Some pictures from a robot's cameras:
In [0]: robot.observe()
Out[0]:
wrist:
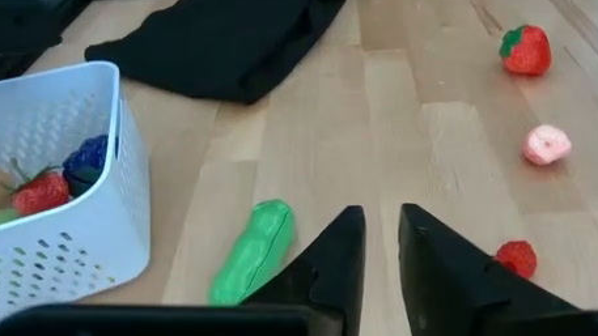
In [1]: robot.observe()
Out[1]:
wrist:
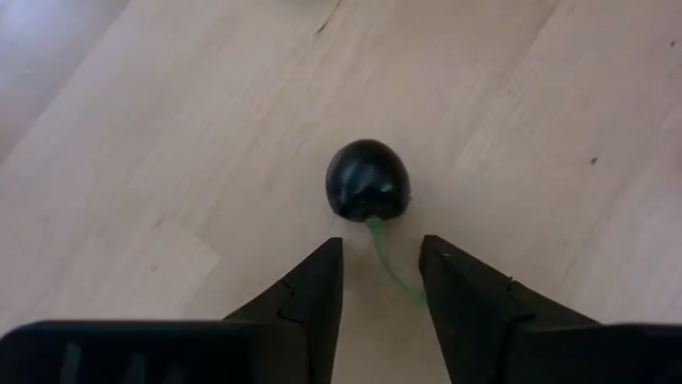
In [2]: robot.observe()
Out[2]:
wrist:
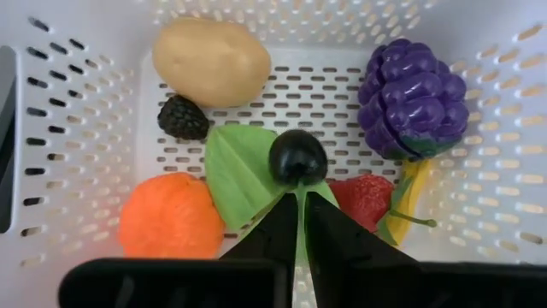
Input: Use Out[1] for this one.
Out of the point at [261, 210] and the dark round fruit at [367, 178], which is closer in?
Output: The dark round fruit at [367, 178]
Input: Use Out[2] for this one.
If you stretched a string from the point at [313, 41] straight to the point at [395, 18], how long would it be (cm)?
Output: 4.2 centimeters
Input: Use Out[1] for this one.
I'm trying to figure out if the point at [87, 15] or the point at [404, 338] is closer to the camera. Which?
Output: The point at [404, 338]
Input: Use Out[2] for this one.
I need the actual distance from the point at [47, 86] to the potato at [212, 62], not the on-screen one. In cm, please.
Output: 6.4 centimeters
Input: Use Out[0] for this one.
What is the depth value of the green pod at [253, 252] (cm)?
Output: 25.4 centimeters
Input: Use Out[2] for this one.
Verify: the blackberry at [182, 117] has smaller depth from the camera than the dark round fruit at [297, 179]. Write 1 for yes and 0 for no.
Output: 0
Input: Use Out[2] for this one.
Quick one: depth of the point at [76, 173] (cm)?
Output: 11.8 centimeters
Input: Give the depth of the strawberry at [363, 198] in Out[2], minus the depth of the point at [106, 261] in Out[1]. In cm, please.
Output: 2.2 centimeters
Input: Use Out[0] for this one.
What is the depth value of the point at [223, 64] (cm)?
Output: 42.6 centimeters
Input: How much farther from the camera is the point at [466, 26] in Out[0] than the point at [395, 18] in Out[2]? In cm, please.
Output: 32.5 centimeters
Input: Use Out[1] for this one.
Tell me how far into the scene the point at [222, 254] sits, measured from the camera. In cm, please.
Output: 11.4 centimeters
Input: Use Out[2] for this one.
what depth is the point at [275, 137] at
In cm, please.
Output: 12.9 centimeters
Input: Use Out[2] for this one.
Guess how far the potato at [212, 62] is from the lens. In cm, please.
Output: 12.5 centimeters
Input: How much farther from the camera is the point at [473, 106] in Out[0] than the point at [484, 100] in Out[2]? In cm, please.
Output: 23.7 centimeters
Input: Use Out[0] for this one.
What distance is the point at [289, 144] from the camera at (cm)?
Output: 35.8 centimeters
